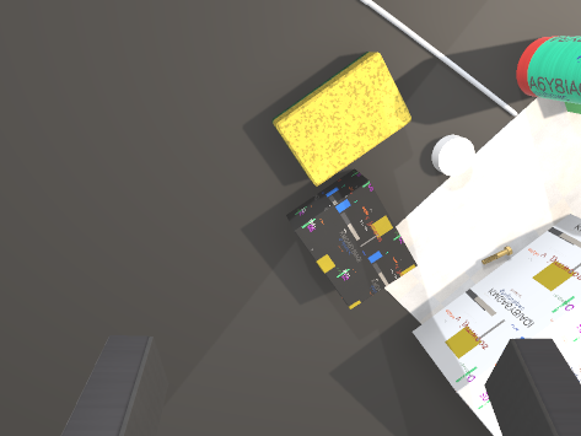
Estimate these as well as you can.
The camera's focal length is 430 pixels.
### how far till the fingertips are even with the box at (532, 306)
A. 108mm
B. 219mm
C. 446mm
B.

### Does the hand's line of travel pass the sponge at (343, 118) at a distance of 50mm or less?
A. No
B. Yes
A.

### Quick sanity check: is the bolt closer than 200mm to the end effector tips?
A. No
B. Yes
A.

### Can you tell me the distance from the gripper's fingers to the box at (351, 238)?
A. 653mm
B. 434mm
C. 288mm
C.

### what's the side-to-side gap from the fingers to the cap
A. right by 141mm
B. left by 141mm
A.

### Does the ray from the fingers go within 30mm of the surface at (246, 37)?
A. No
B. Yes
A.

